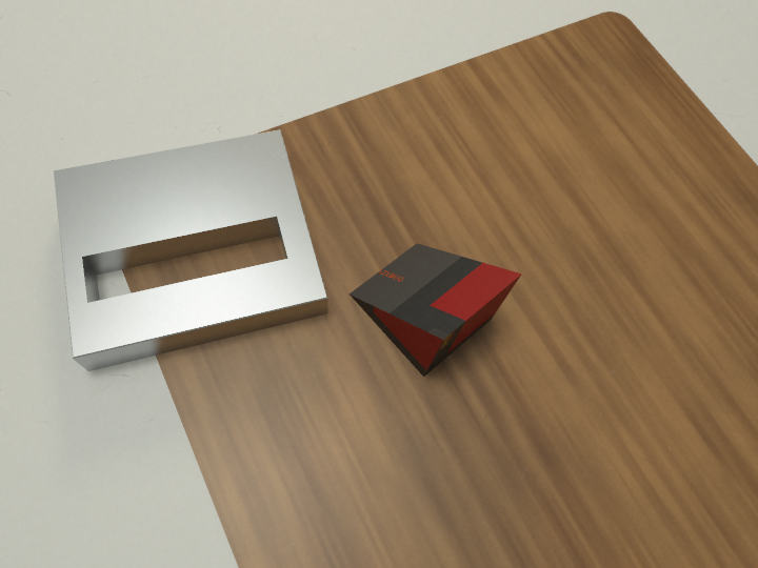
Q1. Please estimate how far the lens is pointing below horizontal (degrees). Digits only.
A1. 65

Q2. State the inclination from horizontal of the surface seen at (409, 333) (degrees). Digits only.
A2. 90

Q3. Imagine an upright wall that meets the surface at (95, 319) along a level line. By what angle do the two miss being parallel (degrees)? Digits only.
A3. 90

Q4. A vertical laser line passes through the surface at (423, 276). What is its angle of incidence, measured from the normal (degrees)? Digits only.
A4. 44

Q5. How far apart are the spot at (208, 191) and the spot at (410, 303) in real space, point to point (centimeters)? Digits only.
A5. 12

